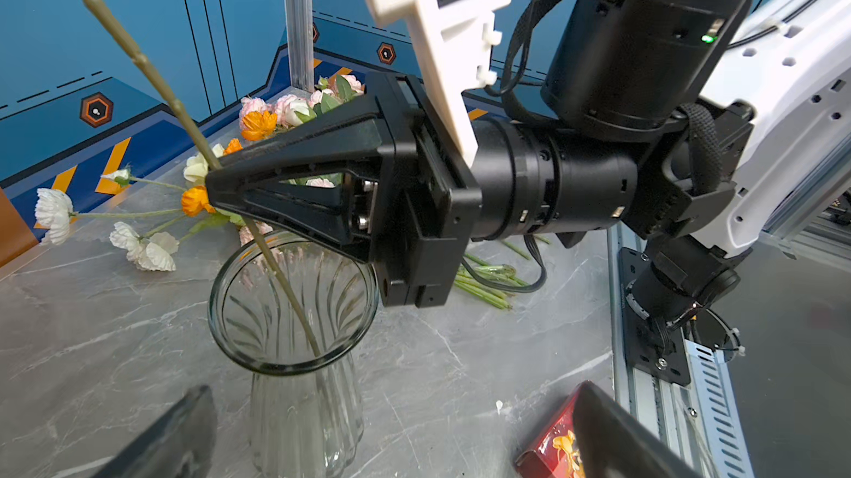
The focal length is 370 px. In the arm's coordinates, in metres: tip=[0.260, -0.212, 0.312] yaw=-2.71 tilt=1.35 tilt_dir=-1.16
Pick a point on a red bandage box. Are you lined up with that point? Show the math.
Red bandage box: pixel (549, 467)
Going straight down, the gripper lands: below the image
Offset right in the image ≈ 0.161 m
Offset up in the image ≈ 0.066 m
Image right, in the arm's axes = (cos(yaw), sin(yaw)) = (cos(-2.71), sin(-2.71)) = (-0.908, -0.418)
Image up, in the arm's axes = (-sin(yaw), cos(yaw)) = (0.418, -0.908)
Move = offset right × image right + offset up × image up = 0.161 × (-0.908, -0.418) + 0.066 × (0.418, -0.908) = (-0.119, -0.127) m
New position = tip + move = (0.260, -0.212) + (-0.119, -0.127) = (0.141, -0.339) m
Distance to move = √((-0.119)² + (-0.127)²) = 0.174 m
Lined up (within 0.02 m)? 0.174 ≥ 0.02, so no
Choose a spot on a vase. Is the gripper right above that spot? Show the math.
Vase: pixel (305, 399)
Going straight down, the gripper lands: below the image
Offset right in the image ≈ -0.042 m
Offset up in the image ≈ 0.066 m
Image right, in the arm's axes = (cos(yaw), sin(yaw)) = (cos(-2.71), sin(-2.71)) = (-0.908, -0.418)
Image up, in the arm's axes = (-sin(yaw), cos(yaw)) = (0.418, -0.908)
Move = offset right × image right + offset up × image up = -0.042 × (-0.908, -0.418) + 0.066 × (0.418, -0.908) = (0.066, -0.042) m
New position = tip + move = (0.260, -0.212) + (0.066, -0.042) = (0.326, -0.254) m
Distance to move = √(0.066² + (-0.042)²) = 0.078 m
Lined up (within 0.02 m)? 0.078 ≥ 0.02, so no
